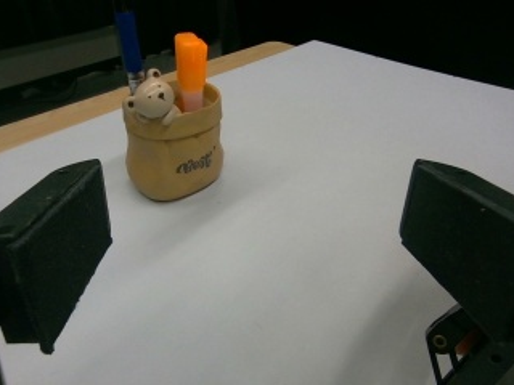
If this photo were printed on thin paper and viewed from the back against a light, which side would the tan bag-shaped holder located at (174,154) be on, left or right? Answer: right
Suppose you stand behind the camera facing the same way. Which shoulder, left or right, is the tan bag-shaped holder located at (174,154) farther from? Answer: right
